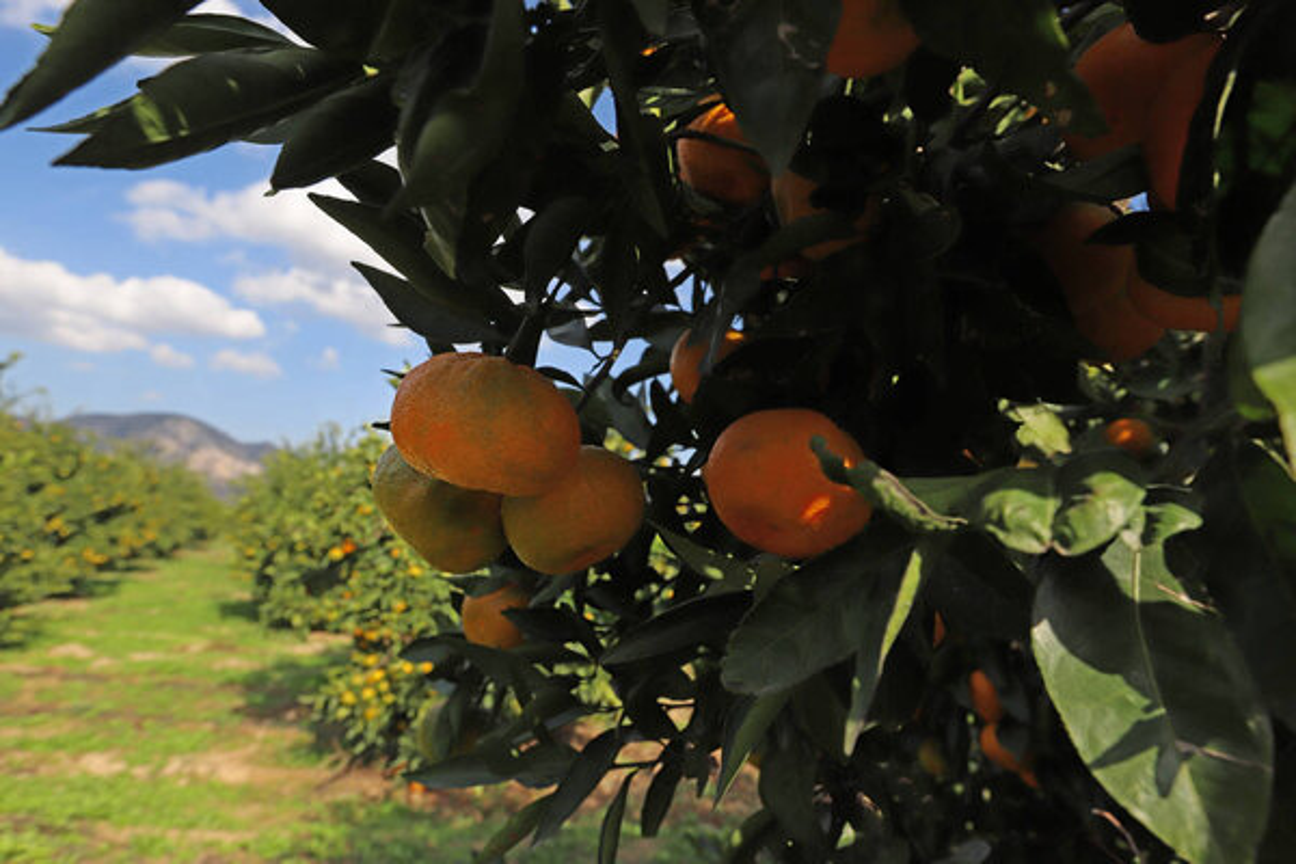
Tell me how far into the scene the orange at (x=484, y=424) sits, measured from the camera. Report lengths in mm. Estimated at 368 millimetres.
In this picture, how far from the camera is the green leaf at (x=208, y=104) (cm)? The camera is 30.2 centimetres from the green leaf at (x=208, y=104).
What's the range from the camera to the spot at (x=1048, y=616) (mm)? Maybe 260 millimetres.
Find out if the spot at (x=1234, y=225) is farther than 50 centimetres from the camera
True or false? false
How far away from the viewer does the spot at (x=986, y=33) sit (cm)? It's 26.0 centimetres away.
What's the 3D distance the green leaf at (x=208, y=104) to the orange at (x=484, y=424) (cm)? About 13.2 centimetres.
